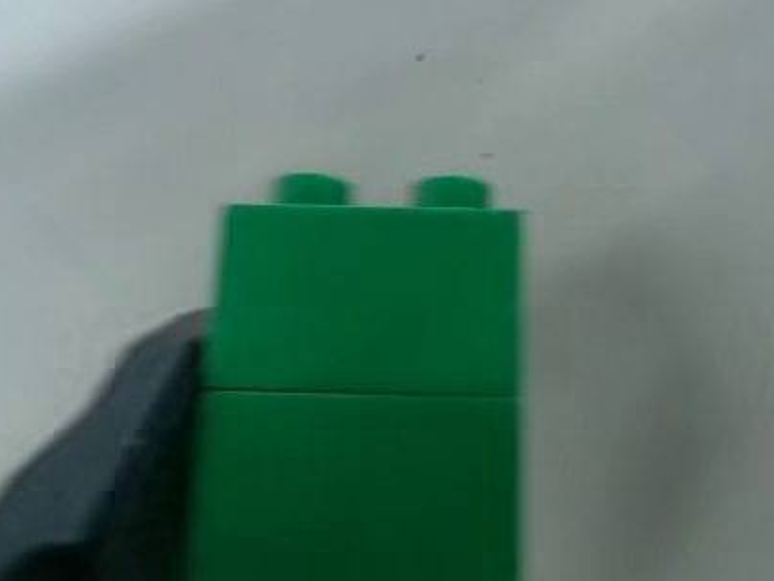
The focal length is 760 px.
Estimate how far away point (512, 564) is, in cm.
7.2
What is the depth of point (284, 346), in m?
0.07
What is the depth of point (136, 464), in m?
0.06
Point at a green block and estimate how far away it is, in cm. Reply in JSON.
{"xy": [326, 495], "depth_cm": 7.1}
